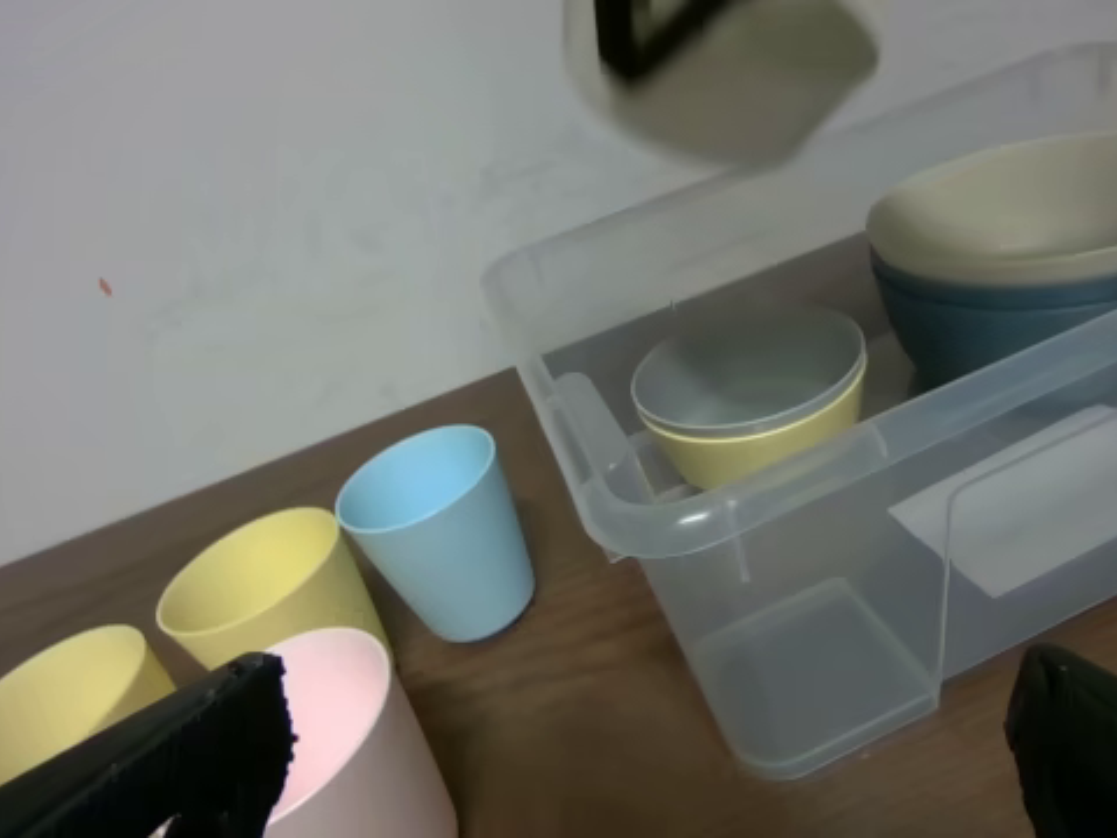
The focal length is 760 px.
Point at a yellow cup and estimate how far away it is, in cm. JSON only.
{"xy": [280, 562], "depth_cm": 34.8}
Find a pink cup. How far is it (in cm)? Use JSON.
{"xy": [366, 790], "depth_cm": 22.0}
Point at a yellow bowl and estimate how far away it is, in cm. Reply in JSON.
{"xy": [713, 462], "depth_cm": 35.8}
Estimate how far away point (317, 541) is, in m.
0.34
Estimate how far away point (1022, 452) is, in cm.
21.1
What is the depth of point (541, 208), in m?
0.57
